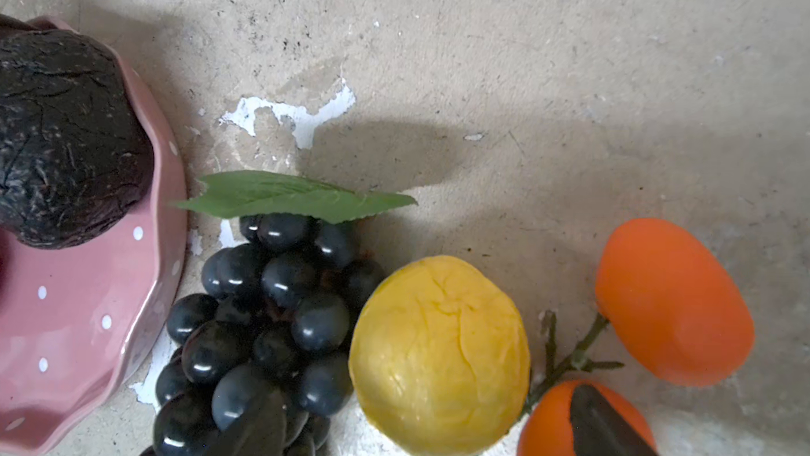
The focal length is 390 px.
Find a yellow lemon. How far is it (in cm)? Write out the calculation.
Position in the image: (438, 362)
Edges: (367, 302), (516, 418)
Apparent size = sqrt((516 - 367)**2 + (418 - 302)**2) = 189 px
Actual size ~ 5.1 cm
Distance = focal length * actual size / apparent size = 390 * 5.1 / 189 = 10.5 cm
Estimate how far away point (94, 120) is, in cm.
15.1
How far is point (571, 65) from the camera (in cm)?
14.8
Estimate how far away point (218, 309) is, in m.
0.14
